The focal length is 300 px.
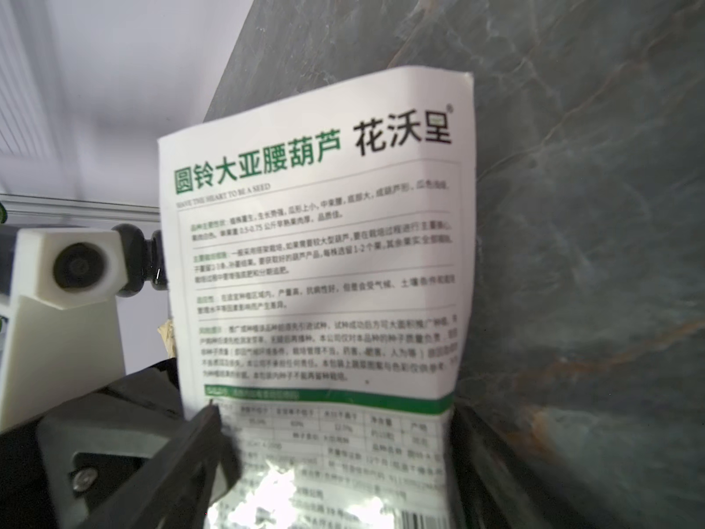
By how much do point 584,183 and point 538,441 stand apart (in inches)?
2.63

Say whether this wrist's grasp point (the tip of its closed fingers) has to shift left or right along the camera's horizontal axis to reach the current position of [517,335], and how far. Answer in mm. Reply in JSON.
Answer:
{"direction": "right", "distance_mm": 55}

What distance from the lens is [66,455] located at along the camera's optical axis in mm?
95

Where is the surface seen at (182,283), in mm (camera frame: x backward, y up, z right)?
(-104, -6, -62)

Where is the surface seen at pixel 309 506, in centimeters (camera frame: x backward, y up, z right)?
(-9.5, -7.2, -1.4)

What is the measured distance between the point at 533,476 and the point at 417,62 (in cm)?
13.0

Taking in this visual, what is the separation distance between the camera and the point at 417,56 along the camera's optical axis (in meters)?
0.119

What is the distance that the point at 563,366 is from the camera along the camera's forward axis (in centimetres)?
8.4

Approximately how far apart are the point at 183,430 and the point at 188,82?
0.406 metres

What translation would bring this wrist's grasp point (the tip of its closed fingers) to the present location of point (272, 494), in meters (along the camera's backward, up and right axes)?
(-0.002, -0.023, -0.021)

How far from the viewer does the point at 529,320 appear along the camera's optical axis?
0.090 metres

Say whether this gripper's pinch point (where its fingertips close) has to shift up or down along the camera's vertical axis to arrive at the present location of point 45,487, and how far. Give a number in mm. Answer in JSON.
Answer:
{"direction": "down", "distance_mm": 26}

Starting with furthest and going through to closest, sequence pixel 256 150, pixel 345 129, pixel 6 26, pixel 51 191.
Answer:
1. pixel 51 191
2. pixel 6 26
3. pixel 256 150
4. pixel 345 129

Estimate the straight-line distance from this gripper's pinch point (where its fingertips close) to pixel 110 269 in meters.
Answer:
0.106

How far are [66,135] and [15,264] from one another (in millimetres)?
520

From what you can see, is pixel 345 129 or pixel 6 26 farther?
pixel 6 26

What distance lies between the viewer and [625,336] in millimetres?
74

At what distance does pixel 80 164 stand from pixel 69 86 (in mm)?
215

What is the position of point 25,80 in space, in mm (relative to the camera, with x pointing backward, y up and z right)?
(-335, 214, -409)

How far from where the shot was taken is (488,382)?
9.9 centimetres

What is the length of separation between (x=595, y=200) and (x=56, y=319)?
0.176 m

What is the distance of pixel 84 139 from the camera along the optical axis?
1.467 ft

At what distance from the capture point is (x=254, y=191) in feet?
0.304

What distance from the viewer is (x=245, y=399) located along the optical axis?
0.101 meters

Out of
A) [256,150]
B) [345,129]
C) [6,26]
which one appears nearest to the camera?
[345,129]

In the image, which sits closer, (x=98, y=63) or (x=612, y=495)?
(x=612, y=495)

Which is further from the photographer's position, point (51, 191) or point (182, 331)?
point (51, 191)
